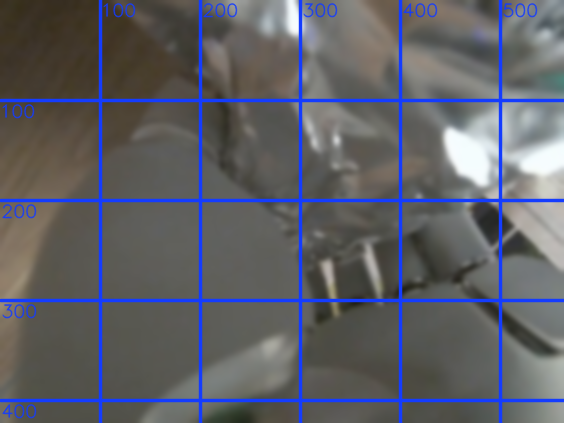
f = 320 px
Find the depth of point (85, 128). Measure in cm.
15 cm
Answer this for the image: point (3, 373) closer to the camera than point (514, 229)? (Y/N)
Y
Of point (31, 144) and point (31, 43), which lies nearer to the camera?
Point (31, 43)
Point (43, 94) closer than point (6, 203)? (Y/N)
Y
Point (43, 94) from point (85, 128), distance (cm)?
3 cm
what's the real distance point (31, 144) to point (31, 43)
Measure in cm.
4 cm
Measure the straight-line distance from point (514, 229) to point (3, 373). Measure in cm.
56 cm
